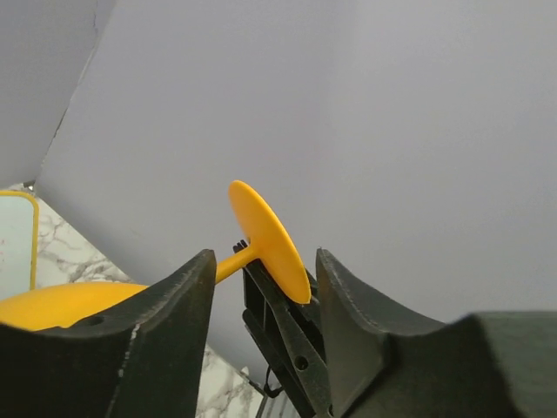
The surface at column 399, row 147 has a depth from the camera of 556 mm.
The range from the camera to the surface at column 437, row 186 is 564 mm.
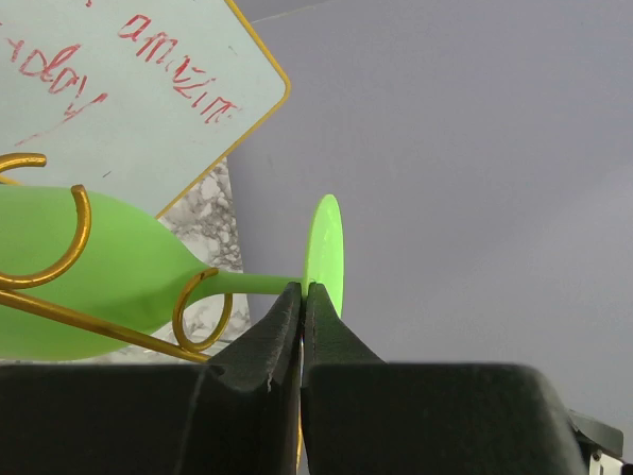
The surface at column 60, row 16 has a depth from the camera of 331 mm.
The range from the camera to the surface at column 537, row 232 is 670 mm.
